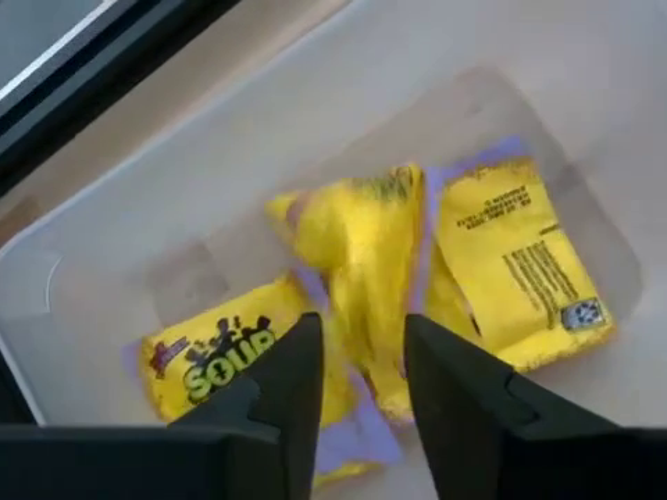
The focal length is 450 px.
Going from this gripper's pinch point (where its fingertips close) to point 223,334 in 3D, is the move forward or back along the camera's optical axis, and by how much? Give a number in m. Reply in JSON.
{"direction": "forward", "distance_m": 0.044}

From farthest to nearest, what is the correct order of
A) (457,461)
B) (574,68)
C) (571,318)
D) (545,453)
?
(574,68) → (571,318) → (457,461) → (545,453)

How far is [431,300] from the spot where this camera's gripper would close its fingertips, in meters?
0.05

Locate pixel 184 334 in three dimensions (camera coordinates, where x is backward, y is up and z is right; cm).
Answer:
(-15.5, -2.9, -5.2)

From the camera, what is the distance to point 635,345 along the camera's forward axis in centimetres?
15.8

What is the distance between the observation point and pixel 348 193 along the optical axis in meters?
0.16

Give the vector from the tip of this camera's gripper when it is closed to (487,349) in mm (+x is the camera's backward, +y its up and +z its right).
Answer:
(-39, -13, 43)

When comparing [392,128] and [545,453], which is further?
[392,128]

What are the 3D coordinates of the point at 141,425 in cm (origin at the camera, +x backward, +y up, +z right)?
(-18.0, -7.2, -7.8)

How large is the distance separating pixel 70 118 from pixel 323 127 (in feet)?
0.35

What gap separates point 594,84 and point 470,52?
0.150 ft

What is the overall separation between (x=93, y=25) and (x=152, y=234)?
0.287 feet

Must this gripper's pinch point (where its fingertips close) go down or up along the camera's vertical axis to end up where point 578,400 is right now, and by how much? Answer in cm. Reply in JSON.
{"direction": "down", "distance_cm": 3.3}

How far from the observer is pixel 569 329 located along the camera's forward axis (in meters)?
0.14

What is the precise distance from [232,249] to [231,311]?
34 mm

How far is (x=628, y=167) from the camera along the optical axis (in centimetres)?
16.2

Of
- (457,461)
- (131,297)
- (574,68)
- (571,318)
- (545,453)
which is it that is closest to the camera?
(545,453)

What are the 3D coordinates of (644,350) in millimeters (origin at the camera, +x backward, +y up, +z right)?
(-158, -35, 108)

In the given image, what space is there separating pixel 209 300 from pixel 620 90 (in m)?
0.17

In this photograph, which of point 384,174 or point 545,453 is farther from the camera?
point 384,174

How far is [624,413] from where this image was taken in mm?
158

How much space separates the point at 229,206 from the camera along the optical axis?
0.18 meters

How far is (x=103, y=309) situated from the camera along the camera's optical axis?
18.9 centimetres

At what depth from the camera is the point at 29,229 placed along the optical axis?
12.4cm

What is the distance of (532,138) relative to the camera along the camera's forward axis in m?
0.17

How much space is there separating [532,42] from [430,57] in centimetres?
3.8

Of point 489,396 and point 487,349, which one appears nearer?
point 489,396
